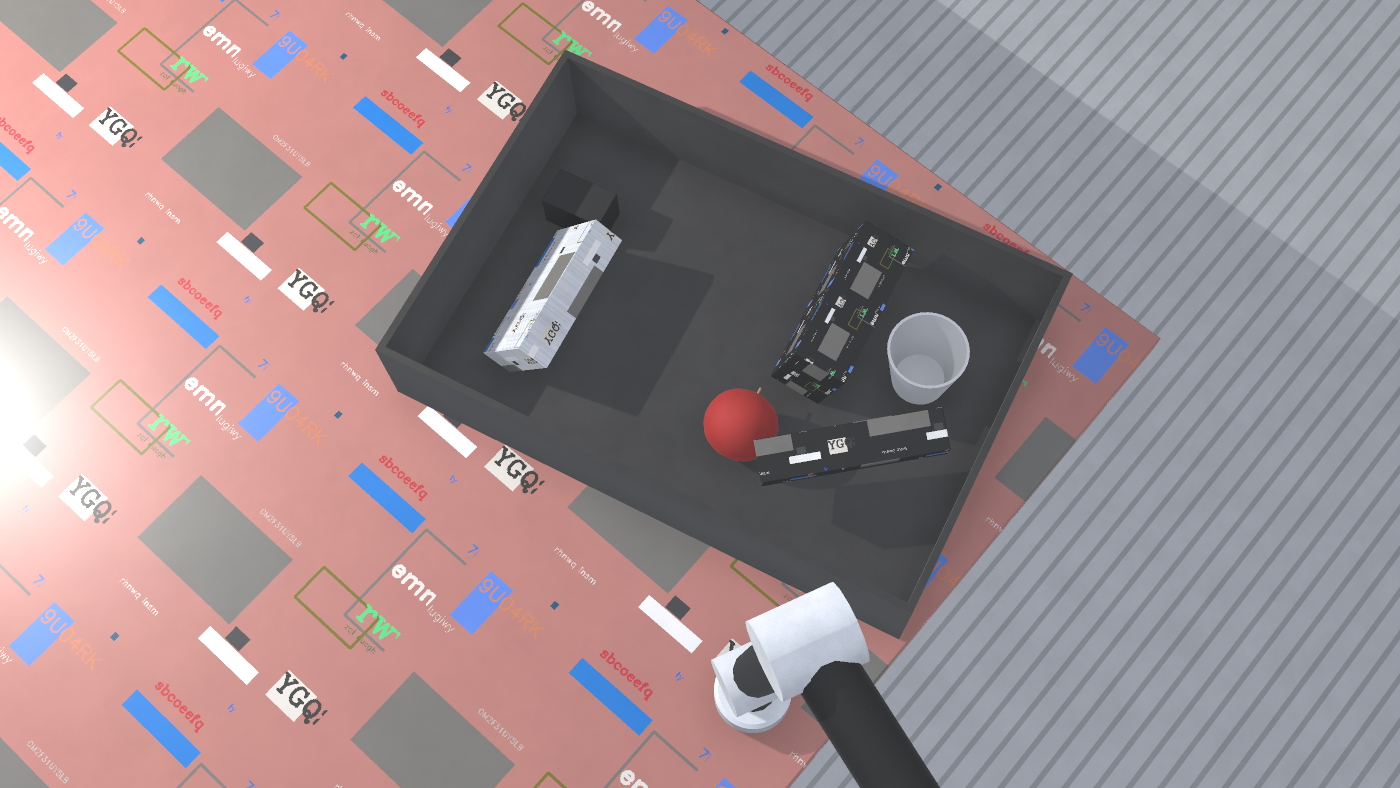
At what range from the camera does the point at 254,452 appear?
166.7 cm

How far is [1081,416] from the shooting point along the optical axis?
5.478 feet

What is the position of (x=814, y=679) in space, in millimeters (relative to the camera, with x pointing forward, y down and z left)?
(1019, 188, -75)

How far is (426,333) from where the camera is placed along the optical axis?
5.479 ft

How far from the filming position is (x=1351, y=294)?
2405mm

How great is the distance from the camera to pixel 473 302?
67.85 inches

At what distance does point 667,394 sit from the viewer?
1.682 meters

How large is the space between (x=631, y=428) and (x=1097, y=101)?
4.068 ft

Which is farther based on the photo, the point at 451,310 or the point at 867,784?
the point at 451,310

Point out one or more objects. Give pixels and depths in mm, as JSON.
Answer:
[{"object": "box", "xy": [842, 313], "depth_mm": 1601}]

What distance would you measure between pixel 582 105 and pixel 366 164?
0.259 m

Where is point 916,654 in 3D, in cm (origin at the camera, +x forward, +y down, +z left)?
(221.5, 37.3, -31.0)

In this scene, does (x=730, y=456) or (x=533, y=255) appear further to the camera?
(x=533, y=255)

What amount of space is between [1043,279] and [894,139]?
938 millimetres

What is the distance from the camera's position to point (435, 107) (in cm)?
181.6

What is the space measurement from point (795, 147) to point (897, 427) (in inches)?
16.05

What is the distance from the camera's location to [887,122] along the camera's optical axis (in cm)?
252.4
